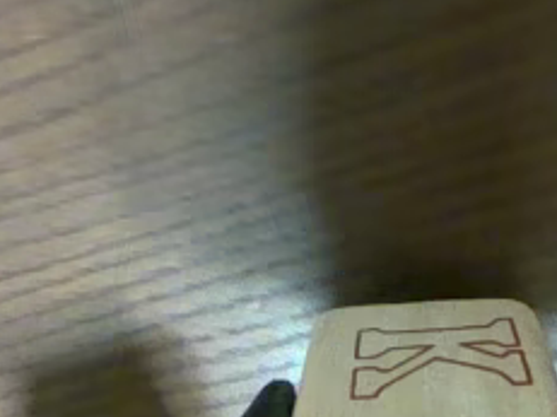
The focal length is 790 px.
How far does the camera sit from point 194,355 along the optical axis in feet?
0.42

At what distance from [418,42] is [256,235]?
3.8 cm

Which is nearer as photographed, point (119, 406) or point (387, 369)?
point (387, 369)

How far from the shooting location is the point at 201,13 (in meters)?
0.11

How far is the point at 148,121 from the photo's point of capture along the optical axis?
121 millimetres

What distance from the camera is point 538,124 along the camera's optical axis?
0.10 metres

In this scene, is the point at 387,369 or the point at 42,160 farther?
the point at 42,160

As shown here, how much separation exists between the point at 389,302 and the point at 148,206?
4.0cm

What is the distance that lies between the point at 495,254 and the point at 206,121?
0.152 feet

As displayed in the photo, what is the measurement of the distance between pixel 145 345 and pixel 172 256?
1.6cm

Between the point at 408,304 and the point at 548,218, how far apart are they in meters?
0.02

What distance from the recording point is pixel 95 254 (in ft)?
0.42

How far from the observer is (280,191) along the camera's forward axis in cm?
11.7

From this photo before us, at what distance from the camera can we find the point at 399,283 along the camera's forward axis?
0.11 meters

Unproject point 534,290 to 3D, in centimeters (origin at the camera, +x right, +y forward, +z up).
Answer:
(3.6, 10.8, -1.2)

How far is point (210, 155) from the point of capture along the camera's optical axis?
119 mm

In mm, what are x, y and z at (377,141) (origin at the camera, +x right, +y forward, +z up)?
(14, 110, 10)

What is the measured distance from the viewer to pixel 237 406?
12.8 cm

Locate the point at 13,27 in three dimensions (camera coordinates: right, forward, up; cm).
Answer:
(-3.9, 12.4, 2.7)

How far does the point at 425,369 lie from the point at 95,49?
0.07 metres
